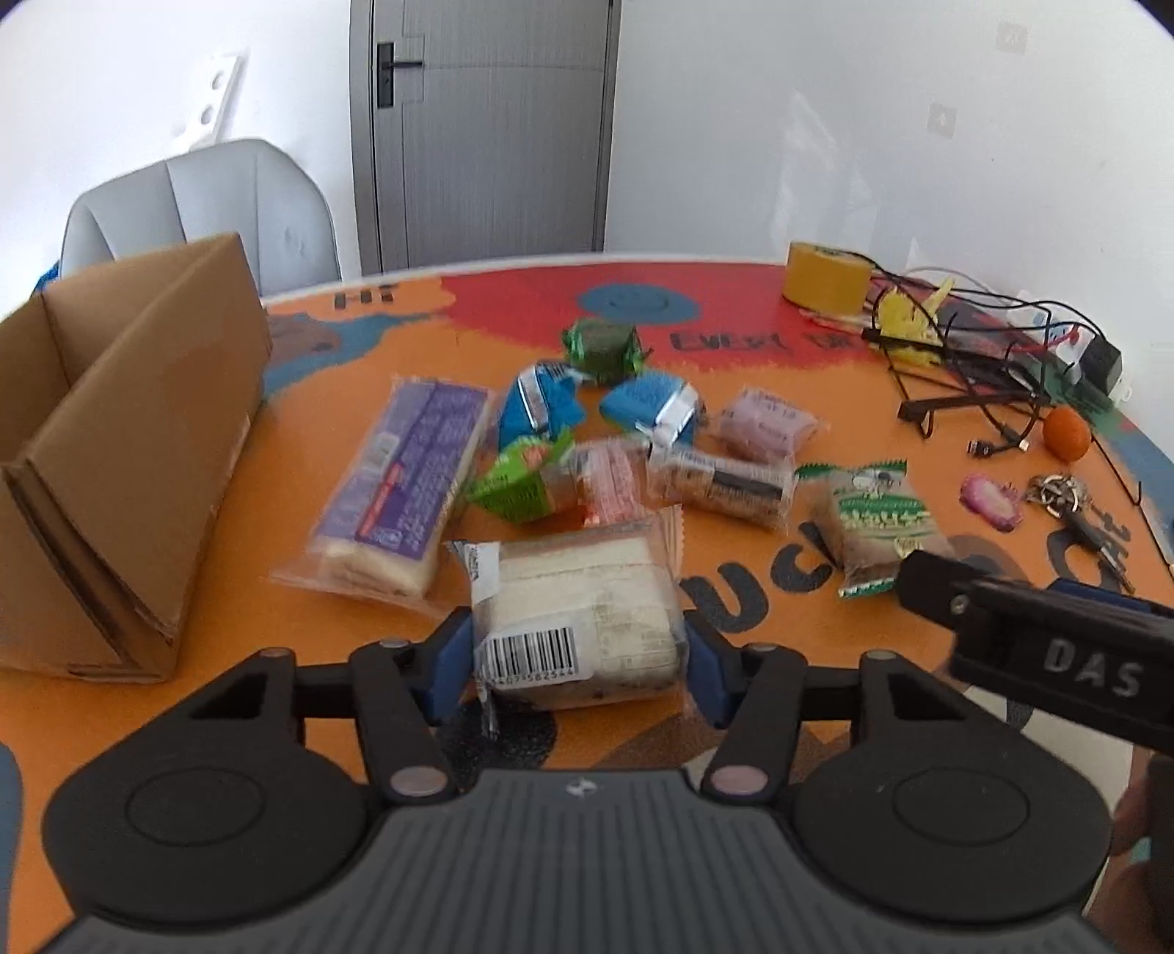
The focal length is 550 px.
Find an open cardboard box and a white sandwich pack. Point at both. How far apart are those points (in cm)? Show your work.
Open cardboard box: at (133, 456), depth ~ 12.6 cm
White sandwich pack: at (580, 617), depth ~ 13.3 cm
Difference in the image plane ~ 14.3 cm
Depth difference = 13.3 - 12.6 = 0.7 cm
Total distance = sqrt(difference in the image plane**2 + depth difference**2) = sqrt(14.3**2 + 0.7**2) = 14.3 cm
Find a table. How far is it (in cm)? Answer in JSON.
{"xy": [514, 262], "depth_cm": 47.1}
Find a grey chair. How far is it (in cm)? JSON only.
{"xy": [199, 206], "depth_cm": 62.1}
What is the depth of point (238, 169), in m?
0.637
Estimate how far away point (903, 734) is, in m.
0.062
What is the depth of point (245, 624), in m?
0.166
